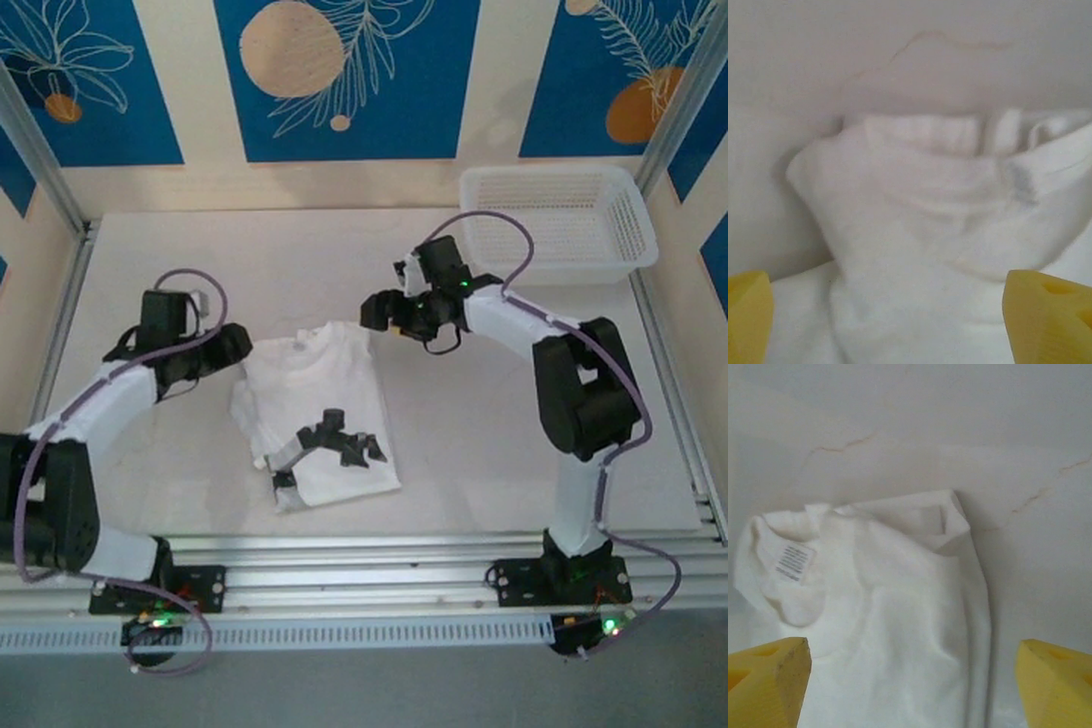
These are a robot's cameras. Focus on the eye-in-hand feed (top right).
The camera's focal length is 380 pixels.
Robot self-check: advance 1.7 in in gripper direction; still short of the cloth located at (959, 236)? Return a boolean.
True

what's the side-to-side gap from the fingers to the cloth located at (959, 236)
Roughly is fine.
Right 0.04 m.

